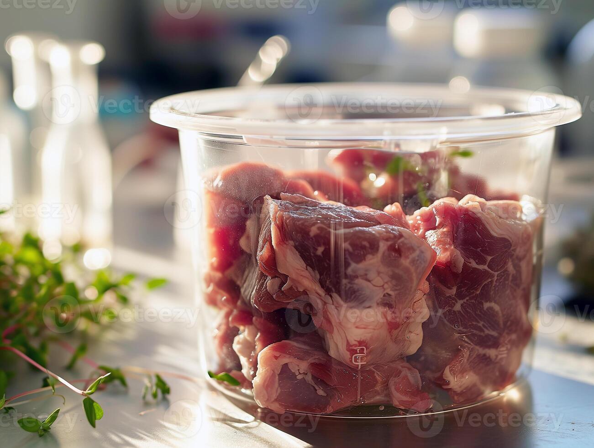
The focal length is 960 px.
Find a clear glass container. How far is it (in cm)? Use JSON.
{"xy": [365, 242], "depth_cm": 28.5}
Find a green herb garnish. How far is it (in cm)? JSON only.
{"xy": [38, 424], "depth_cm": 30.7}
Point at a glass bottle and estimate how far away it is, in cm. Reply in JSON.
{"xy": [76, 157], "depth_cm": 51.7}
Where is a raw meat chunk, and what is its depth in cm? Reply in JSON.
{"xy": [475, 295], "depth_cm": 30.6}
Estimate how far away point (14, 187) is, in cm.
54.2
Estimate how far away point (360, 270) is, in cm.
28.7
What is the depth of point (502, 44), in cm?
70.1
